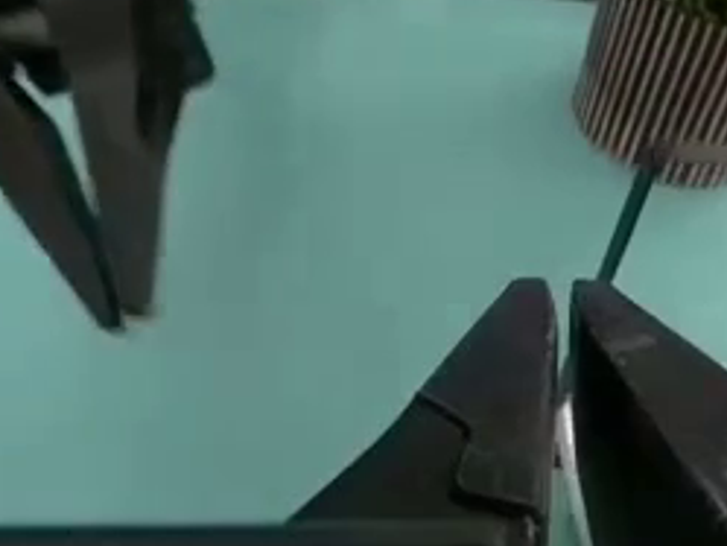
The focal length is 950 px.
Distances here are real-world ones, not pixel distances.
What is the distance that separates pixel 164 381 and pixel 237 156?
0.500ft

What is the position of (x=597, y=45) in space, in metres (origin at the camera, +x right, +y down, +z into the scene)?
(0.139, -0.135, 0.544)

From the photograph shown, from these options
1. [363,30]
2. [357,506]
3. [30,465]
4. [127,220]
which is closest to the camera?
[357,506]

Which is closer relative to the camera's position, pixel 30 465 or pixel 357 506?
pixel 357 506

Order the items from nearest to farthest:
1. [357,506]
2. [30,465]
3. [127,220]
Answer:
[357,506] → [127,220] → [30,465]

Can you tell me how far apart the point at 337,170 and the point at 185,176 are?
8.1 cm

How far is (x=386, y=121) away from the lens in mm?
573

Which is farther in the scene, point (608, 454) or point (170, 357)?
point (170, 357)

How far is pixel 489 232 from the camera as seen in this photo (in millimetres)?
516

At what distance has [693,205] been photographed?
21.54 inches

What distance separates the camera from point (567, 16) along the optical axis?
68.0 cm

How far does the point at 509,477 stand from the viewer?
6.5 centimetres

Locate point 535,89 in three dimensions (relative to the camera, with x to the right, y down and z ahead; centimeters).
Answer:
(11.5, -12.1, 61.3)

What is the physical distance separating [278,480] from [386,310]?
0.103m

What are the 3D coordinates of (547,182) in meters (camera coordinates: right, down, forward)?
(0.109, -0.053, 0.549)

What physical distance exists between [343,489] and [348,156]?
490 millimetres

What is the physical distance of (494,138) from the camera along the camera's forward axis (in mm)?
572

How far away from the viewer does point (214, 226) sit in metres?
0.501

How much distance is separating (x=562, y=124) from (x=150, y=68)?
400 millimetres

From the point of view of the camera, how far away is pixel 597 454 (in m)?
0.087

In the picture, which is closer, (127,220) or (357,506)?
(357,506)

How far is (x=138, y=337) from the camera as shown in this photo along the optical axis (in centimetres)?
45.0

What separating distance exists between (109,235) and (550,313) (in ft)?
0.490
